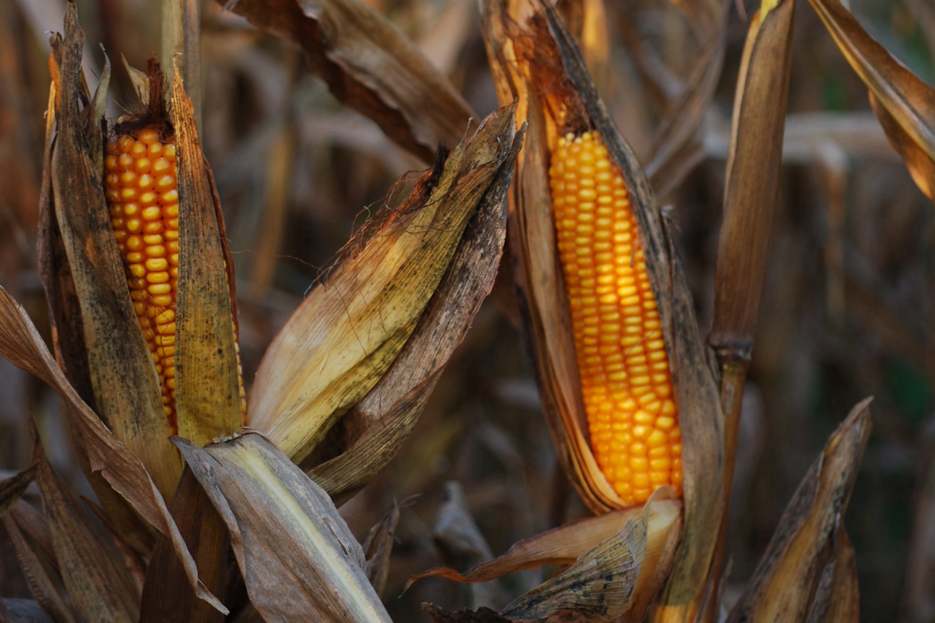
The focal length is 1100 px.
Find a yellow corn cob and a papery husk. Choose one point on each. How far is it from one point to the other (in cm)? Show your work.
Yellow corn cob: at (613, 322), depth ≈ 54.1 cm
Papery husk: at (420, 349), depth ≈ 50.5 cm
Gap across the image ≈ 9.4 cm
Depth gap = 54.1 − 50.5 = 3.6 cm
Distance = √(gap across the image² + depth gap²) = √(9.4² + 3.6²) = 10.1 cm
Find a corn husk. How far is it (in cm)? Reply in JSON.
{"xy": [383, 305], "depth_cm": 49.9}
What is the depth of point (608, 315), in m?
0.541
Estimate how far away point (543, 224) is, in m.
0.551
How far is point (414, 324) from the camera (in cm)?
50.2
